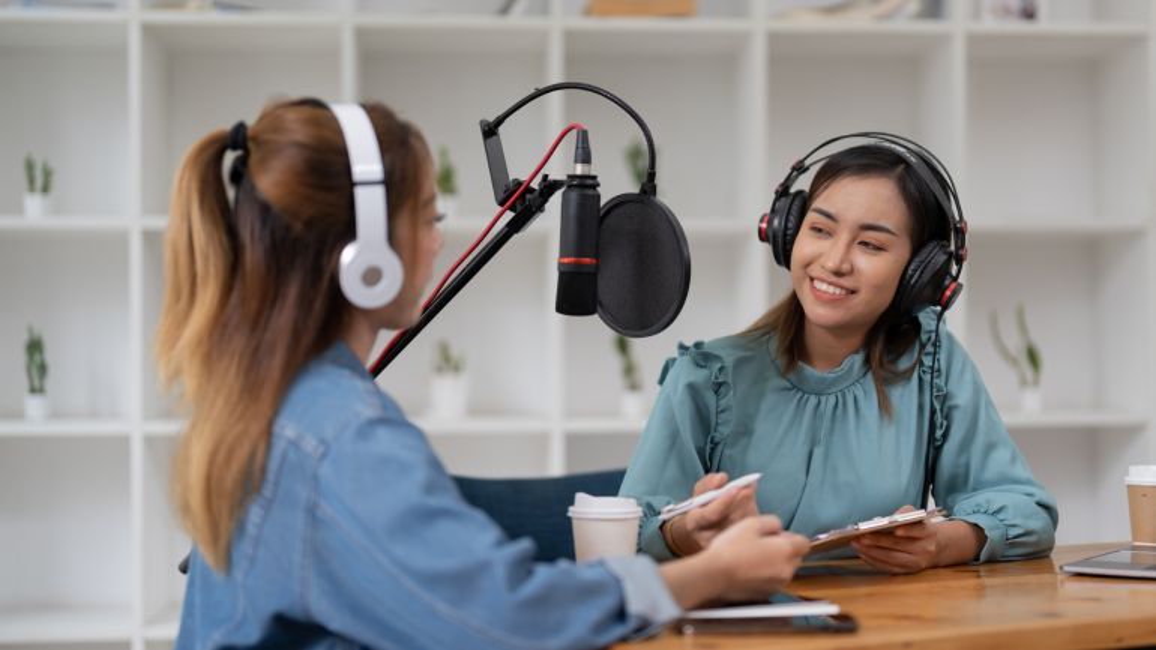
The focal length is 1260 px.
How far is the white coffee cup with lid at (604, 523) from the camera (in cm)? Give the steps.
Edge pixels: (566, 515), (642, 515)
Actual size across the line of sight ≈ 8.5 cm
Size in pixels = 642 − 566 = 76 px
Distance from the camera = focal length × actual size / size in pixels = 1260 × 8.5 / 76 = 140.9 cm
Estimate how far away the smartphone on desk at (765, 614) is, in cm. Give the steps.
Edge pixels: (678, 621), (856, 621)
Actual size across the line of sight ≈ 17.8 cm
Size in pixels = 856 − 678 = 178 px
Distance from the camera = focal length × actual size / size in pixels = 1260 × 17.8 / 178 = 126.0 cm
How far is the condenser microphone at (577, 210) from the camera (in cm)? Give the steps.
Edge pixels: (582, 128), (576, 316)
Actual size across the line of sight ≈ 21.3 cm
Size in pixels = √((582 − 576)² + (316 − 128)²) = 188 px
Distance from the camera = focal length × actual size / size in pixels = 1260 × 21.3 / 188 = 142.8 cm
